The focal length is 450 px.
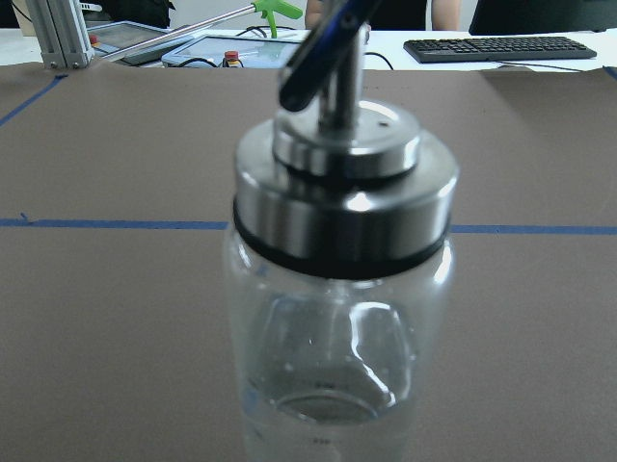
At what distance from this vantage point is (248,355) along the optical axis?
0.440 ft

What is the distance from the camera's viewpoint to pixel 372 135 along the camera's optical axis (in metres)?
0.102

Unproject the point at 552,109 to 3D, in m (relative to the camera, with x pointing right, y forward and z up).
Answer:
(0.304, 0.557, 0.151)

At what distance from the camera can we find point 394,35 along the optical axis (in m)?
1.236

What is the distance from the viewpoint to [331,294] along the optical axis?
0.114m

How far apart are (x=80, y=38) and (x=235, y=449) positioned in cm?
63.1

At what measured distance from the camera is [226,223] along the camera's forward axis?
14.26 inches

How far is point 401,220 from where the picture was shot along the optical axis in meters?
0.100

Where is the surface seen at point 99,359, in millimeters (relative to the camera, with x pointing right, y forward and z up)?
(-120, 255, -75)

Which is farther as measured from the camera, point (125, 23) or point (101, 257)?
point (125, 23)

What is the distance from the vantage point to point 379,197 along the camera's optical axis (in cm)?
9.9

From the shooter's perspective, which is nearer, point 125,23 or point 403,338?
point 403,338

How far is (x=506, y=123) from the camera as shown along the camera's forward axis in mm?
521

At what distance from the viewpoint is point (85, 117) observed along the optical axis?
528 millimetres

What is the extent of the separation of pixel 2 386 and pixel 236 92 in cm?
45.0

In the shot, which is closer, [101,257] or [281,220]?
[281,220]

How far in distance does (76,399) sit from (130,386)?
0.027 m

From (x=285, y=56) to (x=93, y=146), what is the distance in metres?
0.617

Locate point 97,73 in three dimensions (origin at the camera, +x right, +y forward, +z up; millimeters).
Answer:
(-311, 653, 229)

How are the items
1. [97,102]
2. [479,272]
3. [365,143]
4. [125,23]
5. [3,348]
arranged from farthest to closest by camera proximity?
1. [125,23]
2. [97,102]
3. [479,272]
4. [3,348]
5. [365,143]

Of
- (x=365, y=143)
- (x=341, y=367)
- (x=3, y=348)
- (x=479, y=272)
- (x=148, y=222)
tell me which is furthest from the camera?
(x=148, y=222)

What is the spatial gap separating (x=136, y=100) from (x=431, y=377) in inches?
19.69

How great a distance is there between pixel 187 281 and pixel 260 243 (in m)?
0.212
